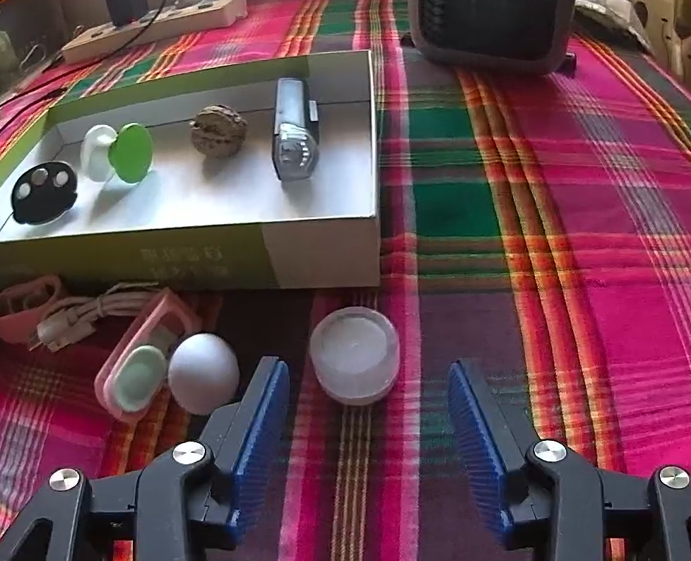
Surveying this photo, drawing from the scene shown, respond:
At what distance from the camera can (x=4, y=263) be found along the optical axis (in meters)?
0.164

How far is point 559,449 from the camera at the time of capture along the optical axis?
0.074 m

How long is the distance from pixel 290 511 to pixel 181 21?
1.596 feet

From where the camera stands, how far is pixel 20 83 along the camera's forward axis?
1.476ft

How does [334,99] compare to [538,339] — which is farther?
[334,99]

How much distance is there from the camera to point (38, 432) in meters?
0.132

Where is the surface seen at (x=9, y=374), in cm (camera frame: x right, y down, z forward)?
(-15.2, 4.5, 15.0)

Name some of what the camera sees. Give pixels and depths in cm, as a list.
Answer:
- small white tub (355, 355): 12.7 cm
- white ball (203, 374): 12.3 cm
- pink case (143, 355): 12.5 cm

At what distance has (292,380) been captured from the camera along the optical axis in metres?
0.142

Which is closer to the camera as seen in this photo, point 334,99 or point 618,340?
point 618,340

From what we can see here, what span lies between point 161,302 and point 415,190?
12.0 centimetres

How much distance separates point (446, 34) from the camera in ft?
0.842

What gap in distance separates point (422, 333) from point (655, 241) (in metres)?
0.120

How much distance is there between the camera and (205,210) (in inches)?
7.82

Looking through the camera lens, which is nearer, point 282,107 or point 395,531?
point 395,531

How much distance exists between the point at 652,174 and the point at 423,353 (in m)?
0.170

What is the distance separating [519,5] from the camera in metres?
0.220

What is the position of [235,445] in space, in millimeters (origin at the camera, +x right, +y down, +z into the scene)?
(-22, 33, 81)
